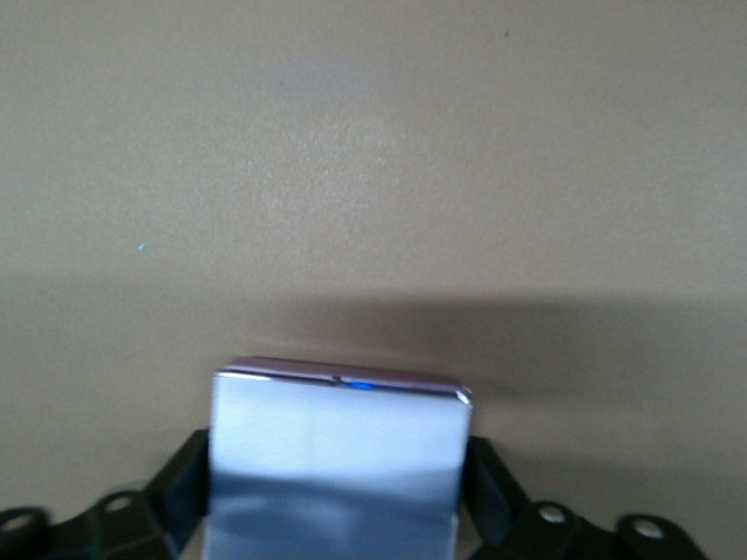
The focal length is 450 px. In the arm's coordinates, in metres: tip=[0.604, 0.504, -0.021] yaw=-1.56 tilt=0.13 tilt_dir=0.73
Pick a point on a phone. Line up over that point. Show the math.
Phone: at (335, 460)
Where the gripper would land: (346, 446)
Error right in the picture ≈ 0.002 m
Error up in the picture ≈ 0.010 m (measured parallel to the ground, though from here the point appears below the landing spot)
Picture right, in the arm's axes = (cos(yaw), sin(yaw)) = (cos(-1.56), sin(-1.56)) = (0.011, -1.000)
Picture up, in the arm's axes = (-sin(yaw), cos(yaw)) = (1.000, 0.011)
Move = error right × picture right + error up × picture up = 0.002 × (0.011, -1.000) + 0.010 × (1.000, 0.011) = (0.010, -0.002) m
New position = tip + move = (0.604, 0.504) + (0.010, -0.002) = (0.614, 0.502) m
Distance to move = √(0.010² + (-0.002)²) = 0.010 m
Already lined up (within 0.02 m)? 0.010 < 0.02, so yes
